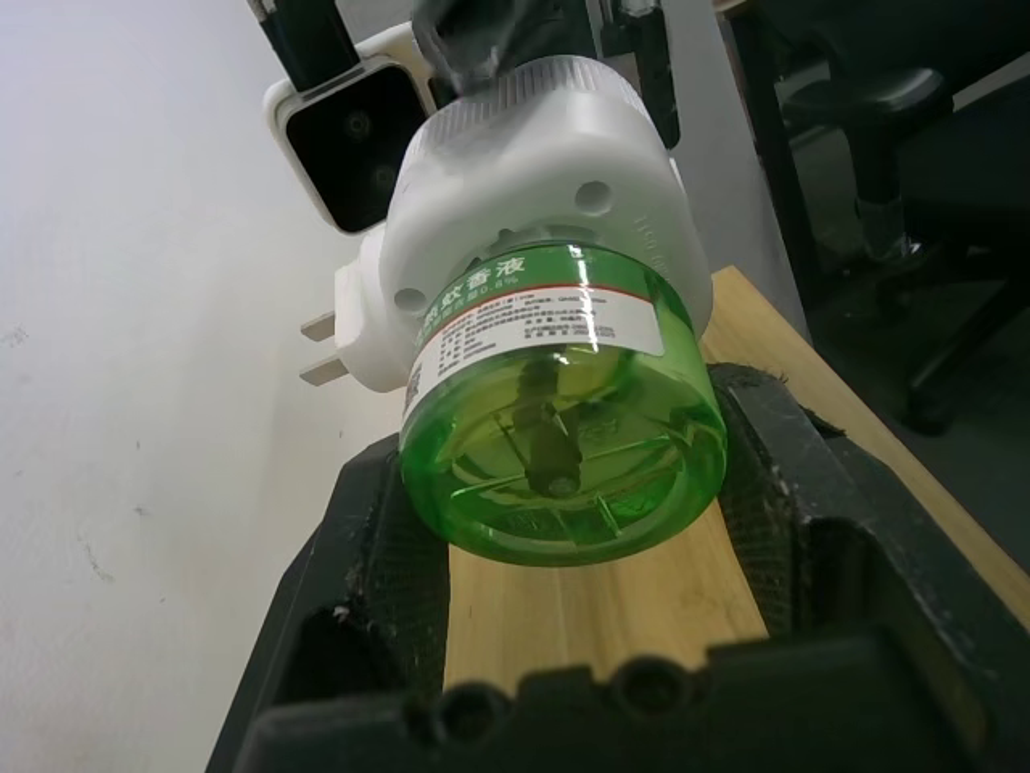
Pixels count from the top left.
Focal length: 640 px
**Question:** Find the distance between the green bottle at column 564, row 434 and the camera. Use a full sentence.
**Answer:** The green bottle at column 564, row 434 sits 77 millimetres from the camera.

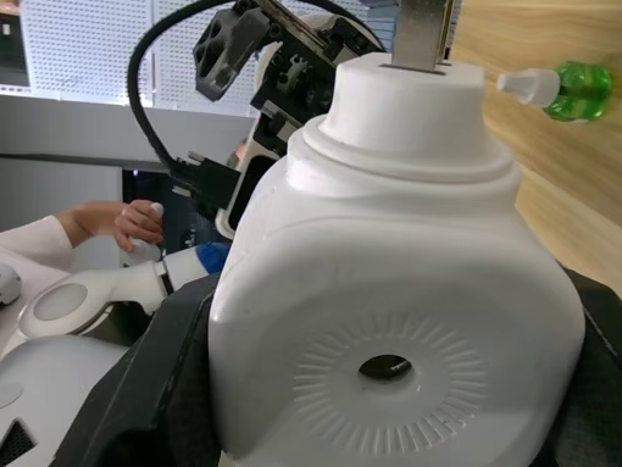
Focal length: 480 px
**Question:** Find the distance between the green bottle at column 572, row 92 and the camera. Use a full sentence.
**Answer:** The green bottle at column 572, row 92 sits 352 millimetres from the camera.

